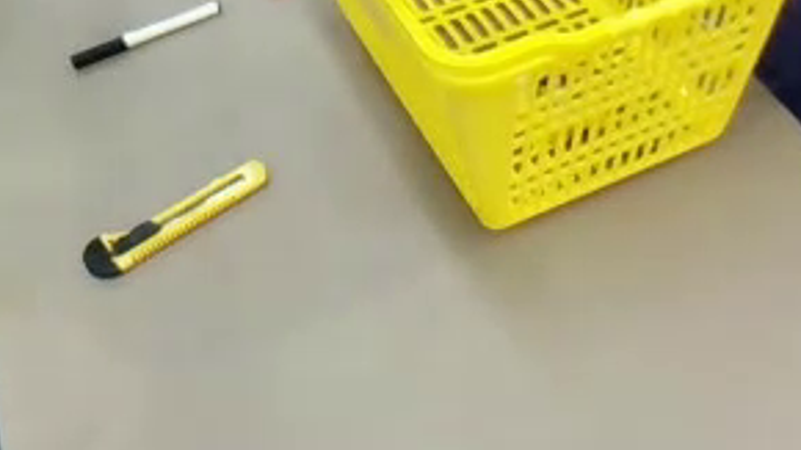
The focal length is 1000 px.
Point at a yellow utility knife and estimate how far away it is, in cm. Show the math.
Position in the image: (117, 252)
Edges: (88, 266), (266, 177)
Apparent size = sqrt((266 - 88)^2 + (266 - 177)^2) = 199 px
Actual size: about 14.1 cm
Distance = focal length * actual size / apparent size = 1000 * 14.1 / 199 = 70.9 cm
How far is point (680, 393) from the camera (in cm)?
56.3
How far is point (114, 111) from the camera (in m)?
0.794
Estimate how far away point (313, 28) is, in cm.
81.4
